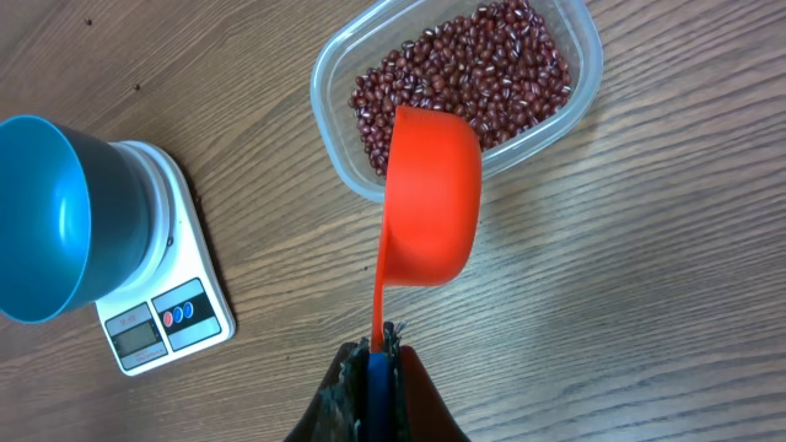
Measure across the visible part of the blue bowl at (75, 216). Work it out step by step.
Actual span ≈ 13.5 cm
Edges: (75, 131), (75, 307)
Span in pixels = 307 - 131 = 176 px
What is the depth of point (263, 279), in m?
0.36
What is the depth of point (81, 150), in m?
0.29
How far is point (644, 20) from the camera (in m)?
0.25
